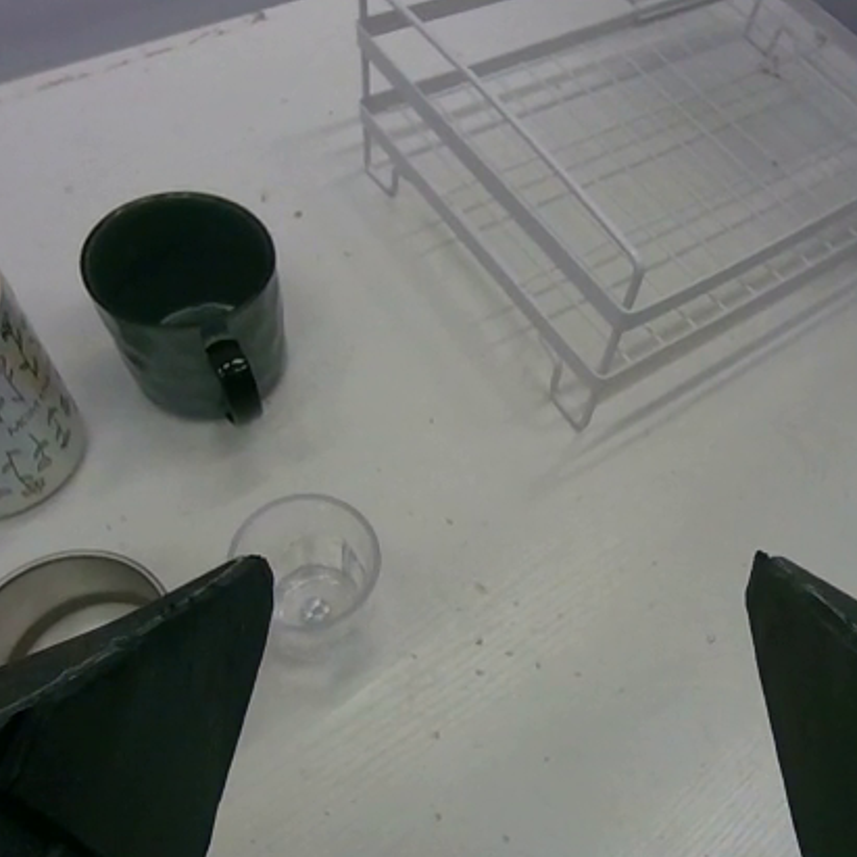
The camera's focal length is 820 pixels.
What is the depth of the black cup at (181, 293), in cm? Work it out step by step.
Actual span ≈ 11.6 cm
Endpoints: (170, 192), (196, 418)
Span in pixels = √((196 − 170)² + (418 − 192)²) = 227 px
Distance from the camera = focal length × actual span ÷ span in pixels = 820 × 11.6 ÷ 227 = 41.9 cm
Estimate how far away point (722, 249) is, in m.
0.579
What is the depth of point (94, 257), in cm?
39.0
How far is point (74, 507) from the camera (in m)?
0.410
